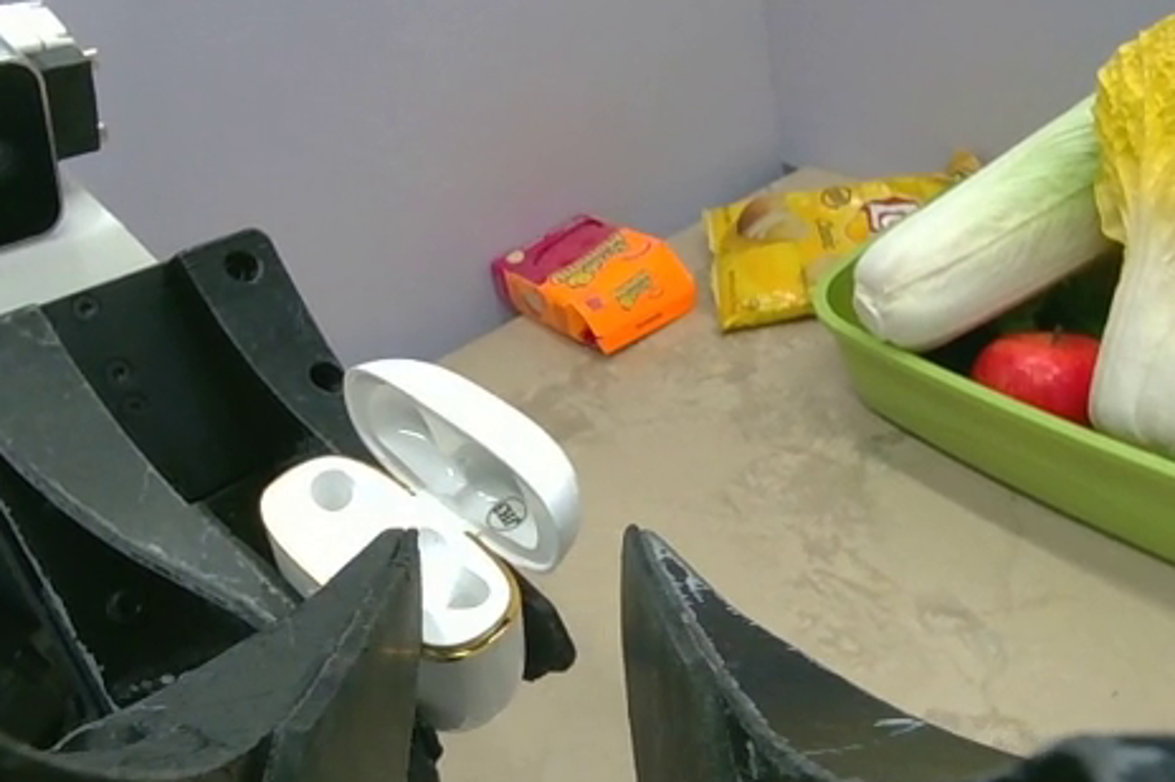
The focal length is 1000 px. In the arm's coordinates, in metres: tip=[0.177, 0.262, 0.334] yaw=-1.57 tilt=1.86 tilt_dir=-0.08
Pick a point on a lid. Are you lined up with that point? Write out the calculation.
Lid: at (441, 434)
Going straight down, the gripper lands at: (525, 574)
Error right in the picture ~ -0.011 m
Error up in the picture ~ 0.024 m
Picture right, in the arm's axes = (cos(yaw), sin(yaw)) = (cos(-1.57), sin(-1.57)) = (0.001, -1.000)
Picture up, in the arm's axes = (-sin(yaw), cos(yaw)) = (1.000, 0.001)
Move = error right * picture right + error up * picture up = -0.011 * (0.001, -1.000) + 0.024 * (1.000, 0.001) = (0.024, 0.011) m
Target = tip + move = (0.177, 0.262) + (0.024, 0.011) = (0.201, 0.273) m
Length of the move = sqrt(0.024**2 + 0.011**2) = 0.026 m
Lined up (within 0.02 m)? 0.026 >= 0.02, so no
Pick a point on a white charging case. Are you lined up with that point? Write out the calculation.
White charging case: at (487, 489)
Going straight down, the gripper lands at: (525, 574)
Error right in the picture ~ -0.005 m
Error up in the picture ~ 0.018 m
Picture right, in the arm's axes = (cos(yaw), sin(yaw)) = (cos(-1.57), sin(-1.57)) = (0.001, -1.000)
Picture up, in the arm's axes = (-sin(yaw), cos(yaw)) = (1.000, 0.001)
Move = error right * picture right + error up * picture up = -0.005 * (0.001, -1.000) + 0.018 * (1.000, 0.001) = (0.018, 0.005) m
Target = tip + move = (0.177, 0.262) + (0.018, 0.005) = (0.195, 0.267) m
Length of the move = sqrt(0.018**2 + 0.005**2) = 0.019 m
Lined up (within 0.02 m)? 0.019 < 0.02, so yes
